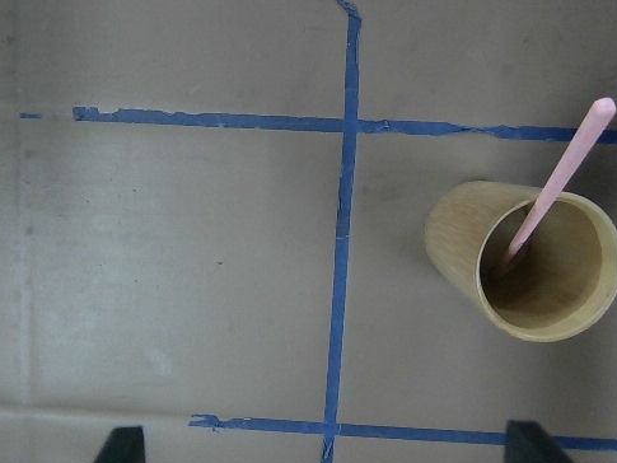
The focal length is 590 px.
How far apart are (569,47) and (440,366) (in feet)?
0.84

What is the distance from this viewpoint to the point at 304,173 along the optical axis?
445 millimetres

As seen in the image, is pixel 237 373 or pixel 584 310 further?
pixel 237 373

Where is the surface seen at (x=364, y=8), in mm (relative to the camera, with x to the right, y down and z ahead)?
(41, -162, 427)

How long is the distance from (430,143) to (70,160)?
10.76 inches

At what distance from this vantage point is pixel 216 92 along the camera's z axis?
0.43 meters

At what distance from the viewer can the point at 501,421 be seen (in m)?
0.48

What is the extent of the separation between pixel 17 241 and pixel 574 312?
1.300 feet

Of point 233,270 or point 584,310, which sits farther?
point 233,270

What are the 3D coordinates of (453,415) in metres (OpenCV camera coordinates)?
(0.115, 0.146, 0.475)

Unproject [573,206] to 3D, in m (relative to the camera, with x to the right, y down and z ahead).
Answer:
(0.148, -0.014, 0.335)

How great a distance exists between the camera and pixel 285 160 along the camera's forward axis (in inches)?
17.44

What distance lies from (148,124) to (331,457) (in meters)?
0.30

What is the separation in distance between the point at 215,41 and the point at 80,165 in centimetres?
14.0

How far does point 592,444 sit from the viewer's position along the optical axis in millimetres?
480

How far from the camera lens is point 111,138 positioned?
439 millimetres

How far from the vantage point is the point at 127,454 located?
0.13m

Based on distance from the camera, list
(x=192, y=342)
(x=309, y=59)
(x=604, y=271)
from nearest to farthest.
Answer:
(x=604, y=271) < (x=309, y=59) < (x=192, y=342)

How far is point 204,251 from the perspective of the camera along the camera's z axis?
17.83 inches

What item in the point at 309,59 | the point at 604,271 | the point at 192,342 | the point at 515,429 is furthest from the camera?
the point at 192,342

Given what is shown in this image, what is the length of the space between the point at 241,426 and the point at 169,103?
10.29 inches

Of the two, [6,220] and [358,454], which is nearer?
[6,220]

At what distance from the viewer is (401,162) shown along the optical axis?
444 mm
